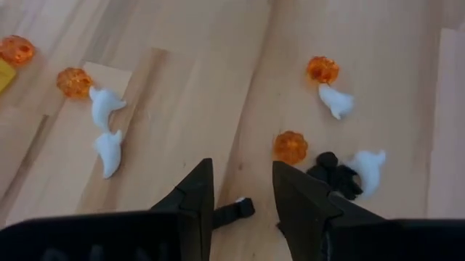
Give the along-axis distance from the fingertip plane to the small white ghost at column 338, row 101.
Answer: 7 centimetres
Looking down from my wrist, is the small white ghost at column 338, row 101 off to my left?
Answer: No
